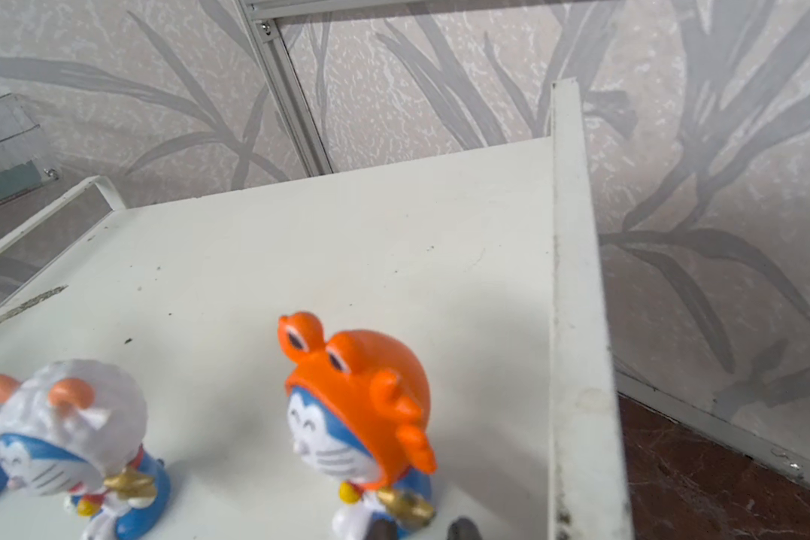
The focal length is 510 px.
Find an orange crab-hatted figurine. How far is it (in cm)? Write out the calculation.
Location: (355, 383)
Edge pixels: (293, 435), (427, 421)
Size in pixels = sqrt((427 - 293)^2 + (435 - 421)^2) = 135 px
Actual size ≈ 2.6 cm
Depth = focal length * actual size / size in pixels = 510 * 2.6 / 135 = 9.8 cm
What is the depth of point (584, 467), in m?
0.084
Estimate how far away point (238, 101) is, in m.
0.725
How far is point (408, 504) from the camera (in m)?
0.104
